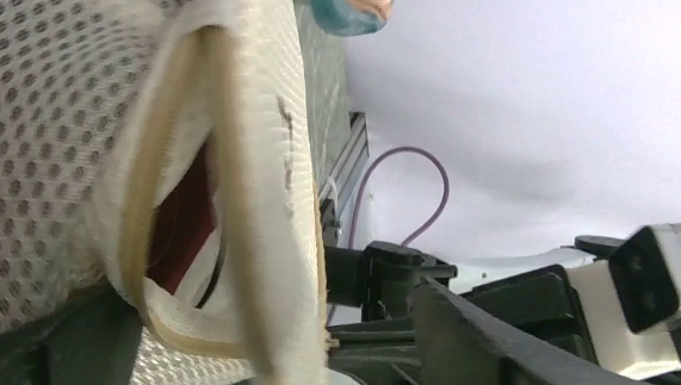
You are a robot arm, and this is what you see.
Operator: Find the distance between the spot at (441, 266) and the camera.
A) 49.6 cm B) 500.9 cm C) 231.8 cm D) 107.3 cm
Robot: A)
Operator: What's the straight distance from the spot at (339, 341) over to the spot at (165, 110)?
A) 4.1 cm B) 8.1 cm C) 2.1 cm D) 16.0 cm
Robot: D)
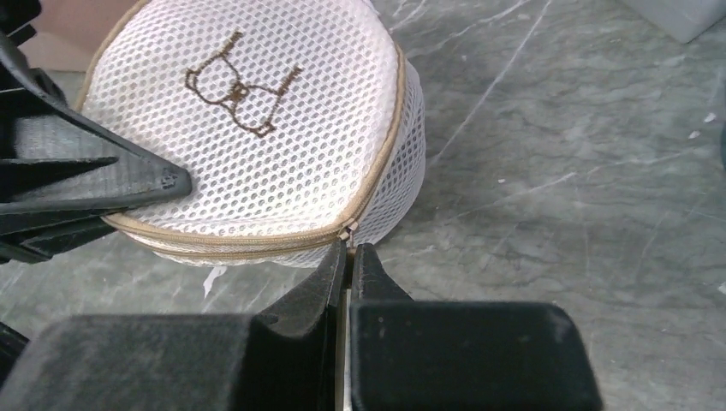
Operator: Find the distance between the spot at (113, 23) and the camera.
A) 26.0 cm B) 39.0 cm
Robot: B)
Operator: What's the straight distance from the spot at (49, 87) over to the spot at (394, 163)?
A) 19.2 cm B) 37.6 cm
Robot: A)
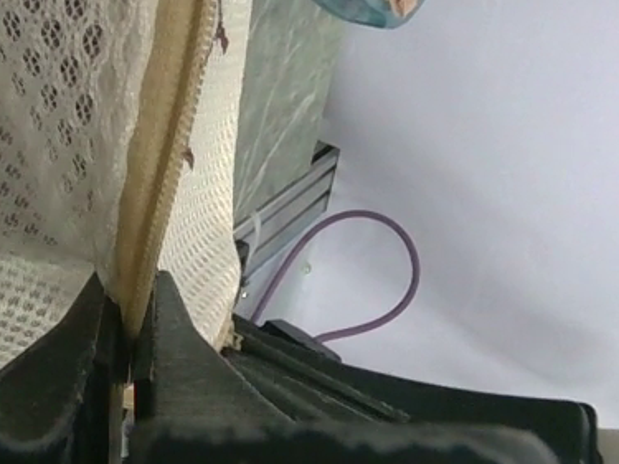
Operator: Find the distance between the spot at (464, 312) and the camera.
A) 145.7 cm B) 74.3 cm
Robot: B)
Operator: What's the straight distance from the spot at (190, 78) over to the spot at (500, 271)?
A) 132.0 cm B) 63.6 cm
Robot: B)
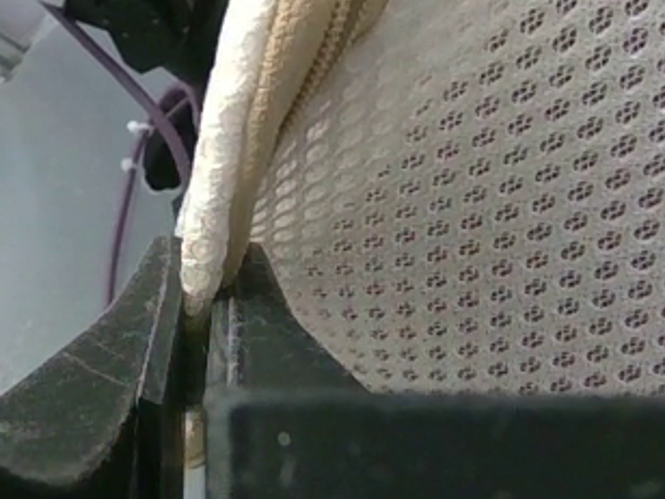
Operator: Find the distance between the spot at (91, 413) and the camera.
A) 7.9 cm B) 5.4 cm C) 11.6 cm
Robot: A)
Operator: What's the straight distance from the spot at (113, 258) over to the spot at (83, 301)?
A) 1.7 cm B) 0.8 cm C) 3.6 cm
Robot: C)
